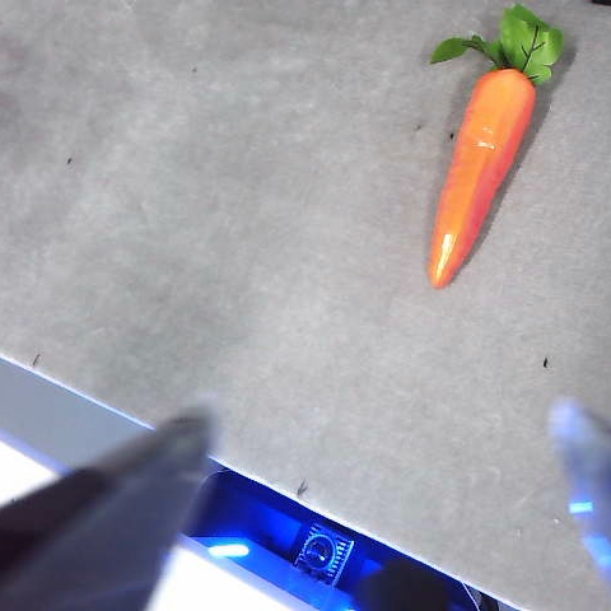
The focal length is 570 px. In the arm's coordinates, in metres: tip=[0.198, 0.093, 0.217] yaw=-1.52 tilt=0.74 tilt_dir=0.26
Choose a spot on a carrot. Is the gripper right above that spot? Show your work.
Carrot: at (528, 45)
Where the gripper would land: (453, 473)
Offset right in the picture ≈ 0.056 m
Offset up in the picture ≈ 0.255 m
Picture right, in the arm's axes = (cos(yaw), sin(yaw)) = (cos(-1.52), sin(-1.52)) = (0.051, -0.999)
Picture up, in the arm's axes = (-sin(yaw), cos(yaw)) = (0.999, 0.051)
Move = offset right * picture right + offset up * picture up = 0.056 * (0.051, -0.999) + 0.255 * (0.999, 0.051) = (0.258, -0.043) m
New position = tip + move = (0.198, 0.093) + (0.258, -0.043) = (0.456, 0.050) m
Distance to move = sqrt(0.258^2 + (-0.043)^2) = 0.262 m
Lined up (within 0.02 m)? 0.262 >= 0.02, so no
